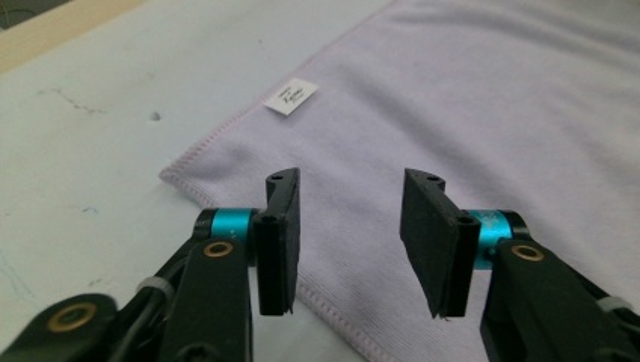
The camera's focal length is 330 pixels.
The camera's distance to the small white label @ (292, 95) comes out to 19.1 centimeters.
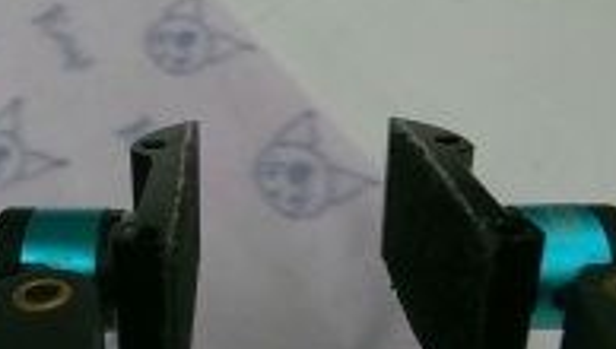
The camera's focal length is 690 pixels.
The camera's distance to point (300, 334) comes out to 15.8 centimeters.
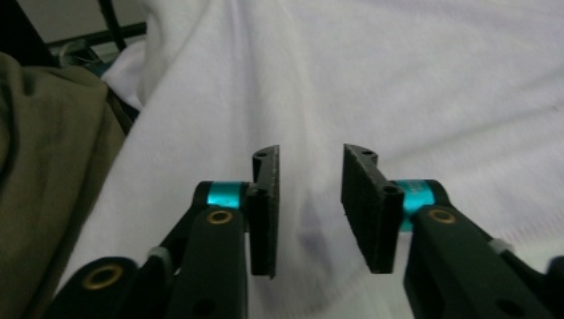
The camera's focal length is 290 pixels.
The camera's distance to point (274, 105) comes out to 17.4 centimeters.
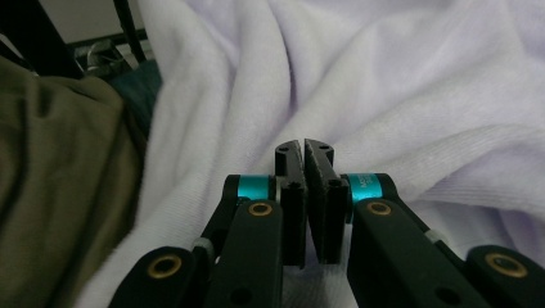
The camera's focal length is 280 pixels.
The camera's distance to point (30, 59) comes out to 38.0 centimeters.
